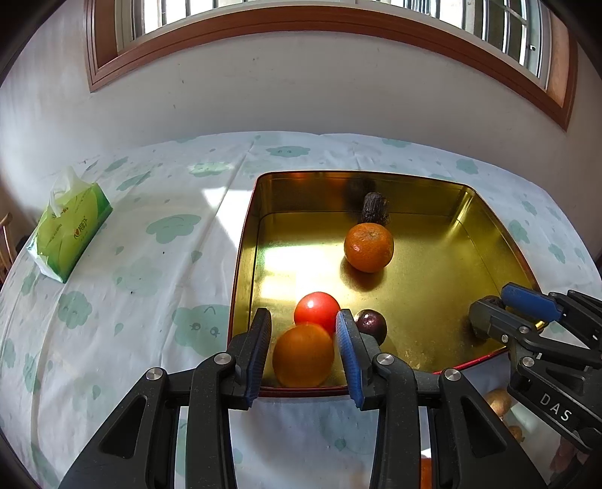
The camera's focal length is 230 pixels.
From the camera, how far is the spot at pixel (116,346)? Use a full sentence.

Along the camera's viewing axis, the spot at pixel (116,346) is 13.4 cm out.

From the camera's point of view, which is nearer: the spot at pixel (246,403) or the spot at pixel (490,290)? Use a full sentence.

Looking at the spot at pixel (246,403) and the spot at pixel (490,290), what sits nearer the lens is the spot at pixel (246,403).

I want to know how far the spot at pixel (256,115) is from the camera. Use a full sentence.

Relative to the camera, the spot at pixel (256,115) sits at a depth of 47.7 cm.

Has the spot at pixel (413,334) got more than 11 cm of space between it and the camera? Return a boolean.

true

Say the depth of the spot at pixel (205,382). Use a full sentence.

The image puts the spot at pixel (205,382) at a depth of 6.2 cm.

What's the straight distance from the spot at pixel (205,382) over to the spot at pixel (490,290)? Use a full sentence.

The spot at pixel (205,382) and the spot at pixel (490,290) sit about 24.6 cm from each other.

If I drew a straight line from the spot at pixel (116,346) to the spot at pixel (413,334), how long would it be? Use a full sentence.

Taking depth into account, the spot at pixel (116,346) and the spot at pixel (413,334) are 23.9 cm apart.

